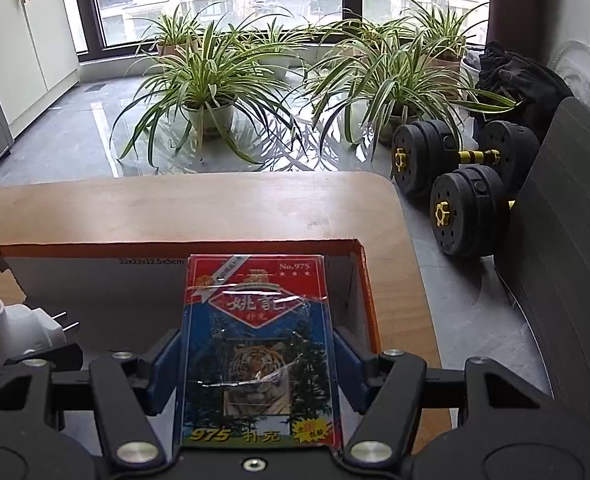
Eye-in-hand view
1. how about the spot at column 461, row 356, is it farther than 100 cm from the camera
No.
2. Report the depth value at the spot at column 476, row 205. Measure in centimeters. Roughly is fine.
70 cm from the camera.
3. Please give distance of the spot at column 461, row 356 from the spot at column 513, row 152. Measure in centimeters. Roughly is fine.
Approximately 51 cm.
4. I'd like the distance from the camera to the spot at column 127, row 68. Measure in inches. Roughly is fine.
Looks like 65 in.
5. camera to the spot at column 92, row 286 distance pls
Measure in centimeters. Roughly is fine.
I'd say 23 cm.
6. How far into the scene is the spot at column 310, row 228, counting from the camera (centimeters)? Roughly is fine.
It's roughly 29 cm from the lens.
